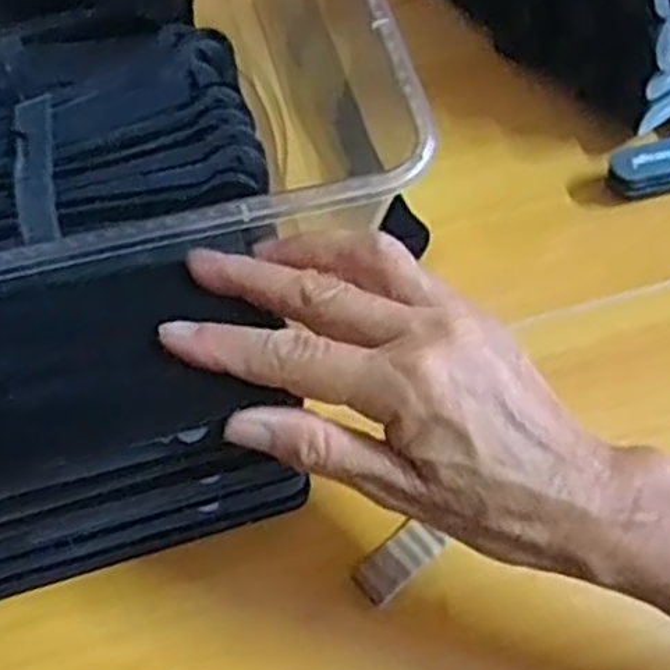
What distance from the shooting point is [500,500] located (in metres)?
0.294

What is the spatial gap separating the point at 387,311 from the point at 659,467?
0.104 metres

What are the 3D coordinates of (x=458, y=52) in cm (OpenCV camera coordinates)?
(6.9, -16.0, 53.4)

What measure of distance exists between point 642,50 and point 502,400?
24.7 centimetres

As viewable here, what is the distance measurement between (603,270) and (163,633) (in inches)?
11.66

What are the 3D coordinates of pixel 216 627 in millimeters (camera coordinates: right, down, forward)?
(-51, 127, 386)

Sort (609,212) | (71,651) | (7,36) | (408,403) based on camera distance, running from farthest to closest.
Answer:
(609,212) > (7,36) > (71,651) > (408,403)

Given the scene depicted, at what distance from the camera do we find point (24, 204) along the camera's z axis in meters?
0.379

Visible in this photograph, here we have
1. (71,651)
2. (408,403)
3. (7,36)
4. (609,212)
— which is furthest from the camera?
(609,212)

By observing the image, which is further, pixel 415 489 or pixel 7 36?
pixel 7 36

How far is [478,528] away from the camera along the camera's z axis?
0.987 feet

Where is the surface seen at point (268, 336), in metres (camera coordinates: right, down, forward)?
(-0.023, 0.001, 0.303)

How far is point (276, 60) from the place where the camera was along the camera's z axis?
1.695 feet

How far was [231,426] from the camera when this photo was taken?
30.2 centimetres

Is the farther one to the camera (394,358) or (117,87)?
(117,87)

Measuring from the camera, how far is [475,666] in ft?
1.278

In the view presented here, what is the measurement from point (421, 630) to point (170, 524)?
0.385ft

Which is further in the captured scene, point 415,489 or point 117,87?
point 117,87

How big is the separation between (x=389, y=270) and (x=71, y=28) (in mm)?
226

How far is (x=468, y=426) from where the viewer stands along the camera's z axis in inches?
11.47

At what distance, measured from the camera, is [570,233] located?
19.68 inches

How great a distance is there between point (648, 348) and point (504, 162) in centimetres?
12.3

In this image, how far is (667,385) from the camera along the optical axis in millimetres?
470
